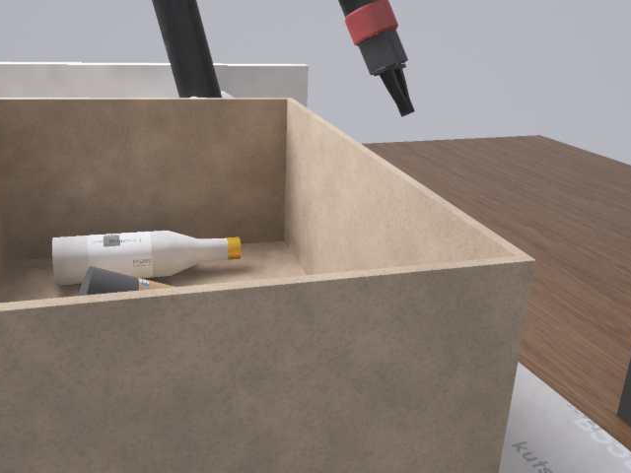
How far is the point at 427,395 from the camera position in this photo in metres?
0.428

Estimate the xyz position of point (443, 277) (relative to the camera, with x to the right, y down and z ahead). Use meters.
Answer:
(0.078, 0.025, 0.397)

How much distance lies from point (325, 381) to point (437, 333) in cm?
7.7

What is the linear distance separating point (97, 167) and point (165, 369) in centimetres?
59.4

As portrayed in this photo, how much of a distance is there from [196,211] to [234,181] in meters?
0.069

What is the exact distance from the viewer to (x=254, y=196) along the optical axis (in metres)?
0.975

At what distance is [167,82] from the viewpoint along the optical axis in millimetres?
1133

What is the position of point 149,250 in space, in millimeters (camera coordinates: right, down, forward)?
(-209, 18, 840)

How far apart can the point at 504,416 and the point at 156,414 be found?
0.783 feet

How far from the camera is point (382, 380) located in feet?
1.352

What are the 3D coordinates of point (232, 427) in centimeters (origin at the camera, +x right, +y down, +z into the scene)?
(-4.9, 11.3, 39.1)

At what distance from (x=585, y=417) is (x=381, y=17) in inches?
23.83

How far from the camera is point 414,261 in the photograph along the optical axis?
56.8 cm

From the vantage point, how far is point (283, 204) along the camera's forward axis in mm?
993

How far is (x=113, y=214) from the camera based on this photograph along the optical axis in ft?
3.031

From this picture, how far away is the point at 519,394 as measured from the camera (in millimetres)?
657

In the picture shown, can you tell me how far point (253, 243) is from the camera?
0.999m

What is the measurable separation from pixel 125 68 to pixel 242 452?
2.802 feet
